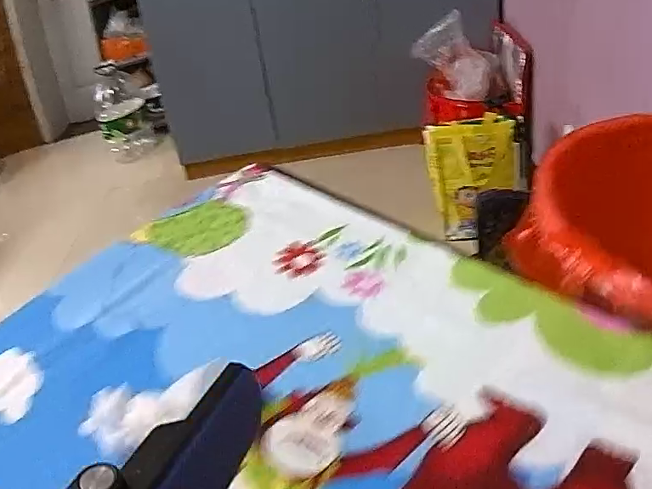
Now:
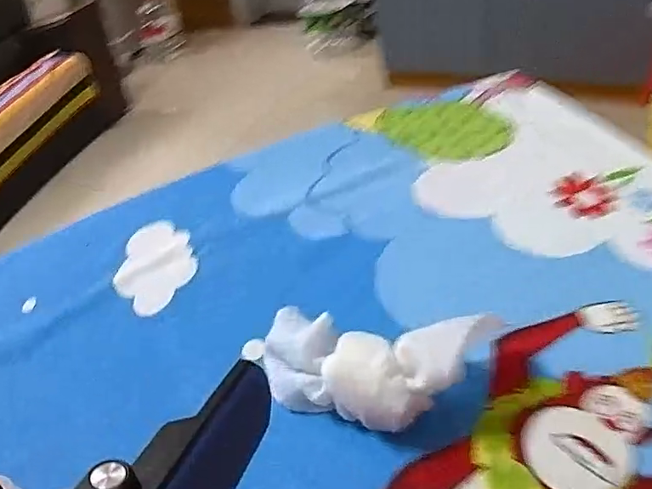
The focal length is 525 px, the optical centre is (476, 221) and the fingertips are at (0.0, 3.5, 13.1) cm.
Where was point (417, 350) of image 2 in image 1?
[174, 395]
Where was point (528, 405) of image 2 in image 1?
[265, 420]
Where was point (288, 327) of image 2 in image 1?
[105, 401]
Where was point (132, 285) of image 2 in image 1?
out of view
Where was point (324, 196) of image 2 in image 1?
[115, 304]
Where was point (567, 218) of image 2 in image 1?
[287, 280]
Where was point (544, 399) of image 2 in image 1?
[276, 414]
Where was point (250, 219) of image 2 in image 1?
[68, 334]
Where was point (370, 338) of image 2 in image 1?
[151, 395]
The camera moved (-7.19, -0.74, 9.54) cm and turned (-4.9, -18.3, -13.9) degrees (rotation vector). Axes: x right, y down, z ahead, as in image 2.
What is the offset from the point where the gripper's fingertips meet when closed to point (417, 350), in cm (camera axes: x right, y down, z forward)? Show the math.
Same point in image 1: (174, 395)
Lens distortion: too large to triangulate
Estimated depth ≈ 18.5 cm
Right of the camera ≈ -2.1 cm
Down from the camera ≈ 4.7 cm
From the fingertips = (right, down, depth) - fingertips = (-2.1, 4.7, 18.5) - (0.0, 3.5, 13.1) = (-2.1, 1.2, 5.4) cm
Between the fingers? no
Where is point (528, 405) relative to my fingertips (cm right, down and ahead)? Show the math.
Same point in image 1: (265, 420)
Lens distortion: too large to triangulate
Estimated depth ≈ 20.5 cm
Right of the camera ≈ 2.1 cm
Down from the camera ≈ 7.5 cm
From the fingertips = (right, down, depth) - fingertips = (2.1, 7.5, 20.5) - (0.0, 3.5, 13.1) = (2.1, 4.0, 7.4) cm
Between the fingers? no
